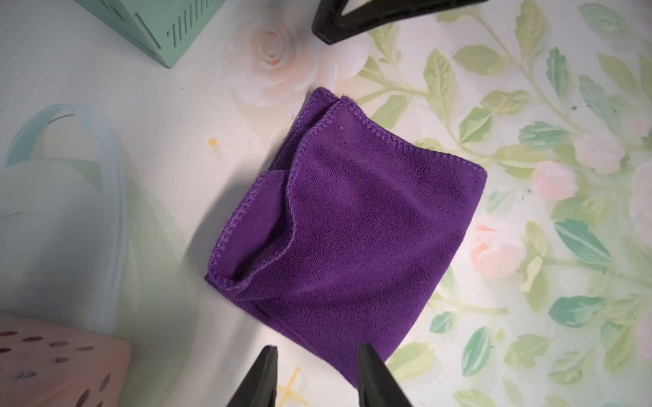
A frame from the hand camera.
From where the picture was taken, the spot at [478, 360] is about 171mm away.
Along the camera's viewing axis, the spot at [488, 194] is 188mm out.
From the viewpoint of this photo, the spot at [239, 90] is 175mm away.
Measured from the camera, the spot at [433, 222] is 169mm away.
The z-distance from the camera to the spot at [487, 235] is 183mm.
